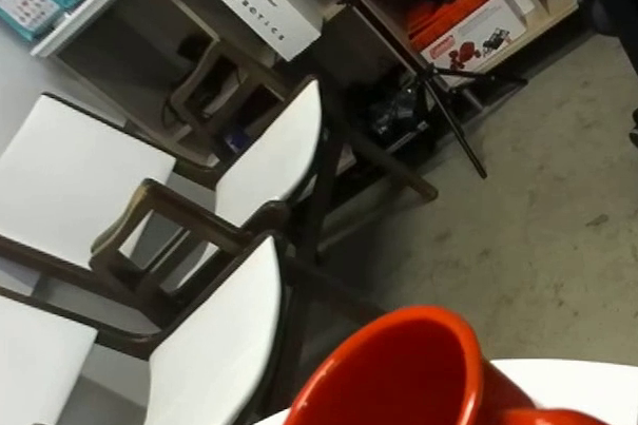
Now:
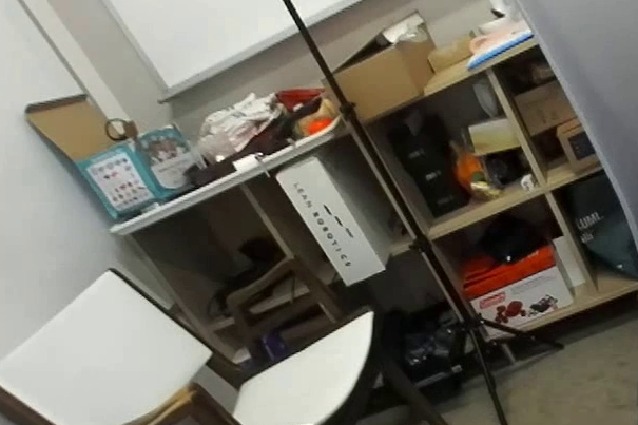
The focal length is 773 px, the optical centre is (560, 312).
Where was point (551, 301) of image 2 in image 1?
[502, 34]
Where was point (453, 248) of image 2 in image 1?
out of view
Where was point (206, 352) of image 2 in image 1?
[169, 160]
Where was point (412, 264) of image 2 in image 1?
[353, 26]
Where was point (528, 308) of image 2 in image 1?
[481, 47]
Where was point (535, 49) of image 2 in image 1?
out of view
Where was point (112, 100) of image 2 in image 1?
out of view
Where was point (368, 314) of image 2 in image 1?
[312, 84]
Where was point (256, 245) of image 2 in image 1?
[192, 43]
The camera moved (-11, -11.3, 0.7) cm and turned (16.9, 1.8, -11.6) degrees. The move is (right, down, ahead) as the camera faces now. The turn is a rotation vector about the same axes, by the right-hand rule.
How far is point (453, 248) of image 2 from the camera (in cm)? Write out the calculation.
Match in image 1: out of view, so can't triangulate
Depth ~ 237.8 cm
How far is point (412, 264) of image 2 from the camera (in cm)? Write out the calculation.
Match in image 1: (353, 26)
Lens distortion: small
Without the rotation = (353, 26) rotated by (-16.9, -1.8, 11.6) degrees = (378, 228)
Disparity in y = 228 - 264 = -36 px
Pixels from centre = 228 - 312 = -84 px
Depth = (focal length * move down - pixels from centre * move ahead) / disparity = (773 * (-11.3) - (-84) * 0.7) / (-36) = (-8734.9 - (-58.8)) / (-36) = -8676.1 / (-36) = 241.0 cm
